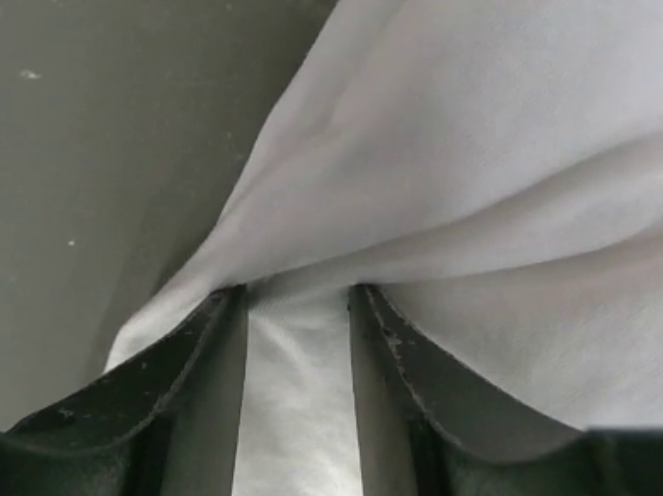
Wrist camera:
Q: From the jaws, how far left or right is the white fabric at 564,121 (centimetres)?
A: right by 4.8
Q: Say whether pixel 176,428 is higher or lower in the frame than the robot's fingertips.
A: lower
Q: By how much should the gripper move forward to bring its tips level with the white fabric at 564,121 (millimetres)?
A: 6
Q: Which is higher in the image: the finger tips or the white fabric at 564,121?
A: the white fabric at 564,121
